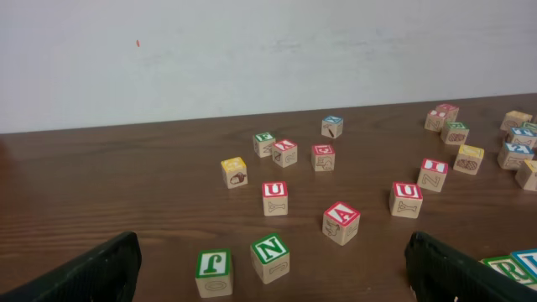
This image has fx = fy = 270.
Tell me if the green block at (269, 247) is wider than 40 millimeters.
A: Yes
B: No
Answer:
B: No
Tell me if the yellow-faced cube at (233, 166) is wider than 60 millimeters.
A: No
B: Yes
Answer:
A: No
Between the green block at (269, 247) and the yellow-faced cube at (233, 166), what's closest to the camera?
A: the yellow-faced cube
B: the green block
Answer:
B: the green block
What's the length of the vector from the yellow-faced cube at (233, 166) to the yellow block at (472, 151)?
A: 347 millimeters
B: 573 millimeters
C: 210 millimeters
D: 127 millimeters
Answer:
A: 347 millimeters
